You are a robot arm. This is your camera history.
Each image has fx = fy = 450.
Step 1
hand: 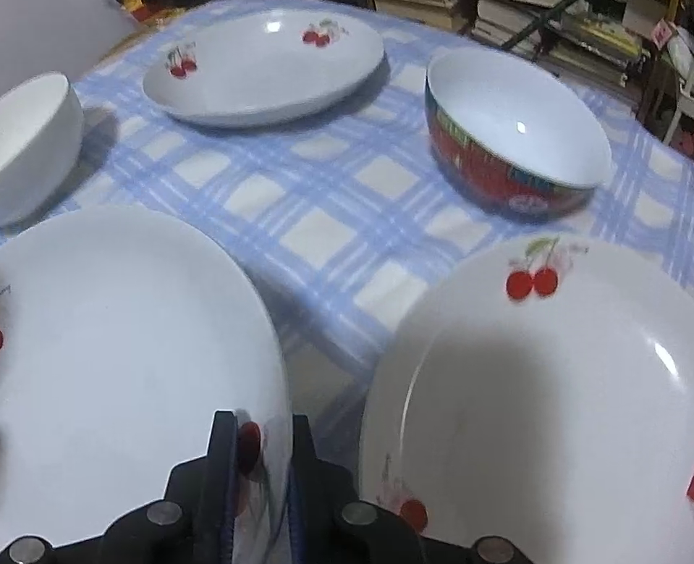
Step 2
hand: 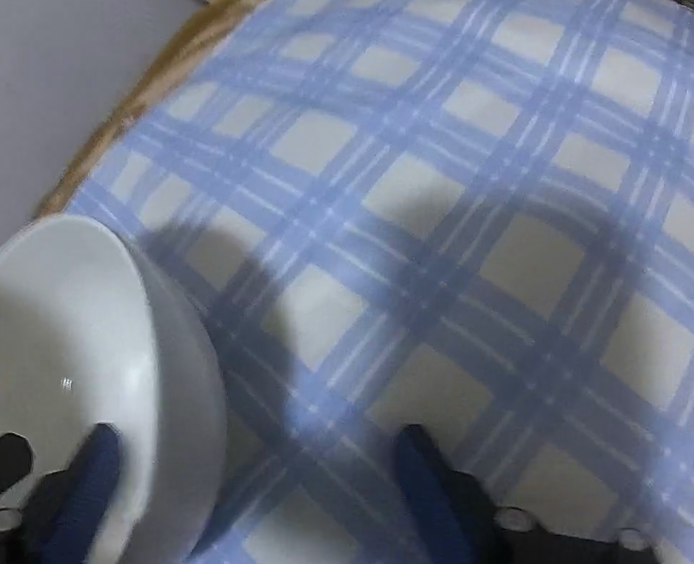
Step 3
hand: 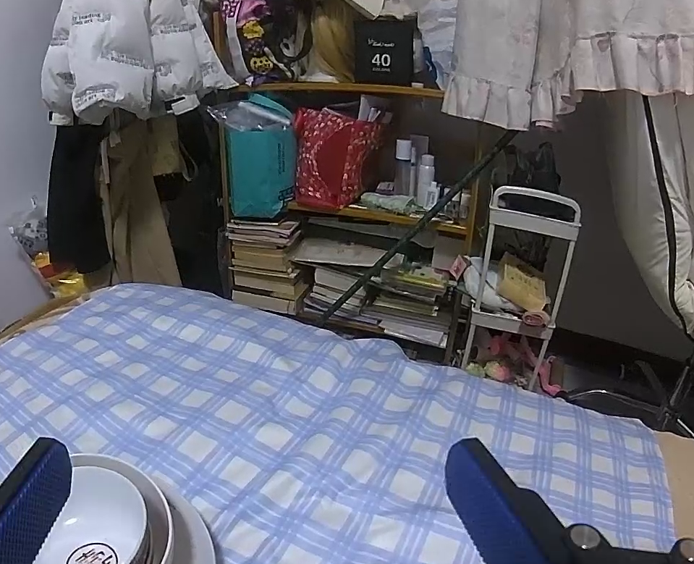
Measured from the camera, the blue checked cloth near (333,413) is 45.9 cm away.
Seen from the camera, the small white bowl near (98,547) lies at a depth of 23.4 cm.
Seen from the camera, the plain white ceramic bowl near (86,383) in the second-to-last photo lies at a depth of 15.3 cm.
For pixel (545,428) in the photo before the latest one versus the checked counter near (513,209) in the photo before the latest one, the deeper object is the checked counter near (513,209) in the photo before the latest one.
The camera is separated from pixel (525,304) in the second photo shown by 13.3 cm.
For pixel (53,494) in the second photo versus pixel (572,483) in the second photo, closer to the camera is pixel (53,494) in the second photo.
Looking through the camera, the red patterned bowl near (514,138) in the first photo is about 26.8 cm away.
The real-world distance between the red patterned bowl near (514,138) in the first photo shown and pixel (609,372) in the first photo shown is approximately 15.8 cm.
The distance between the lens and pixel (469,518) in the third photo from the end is 15.8 cm.
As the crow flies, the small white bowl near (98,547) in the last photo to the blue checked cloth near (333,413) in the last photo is 27.7 cm.
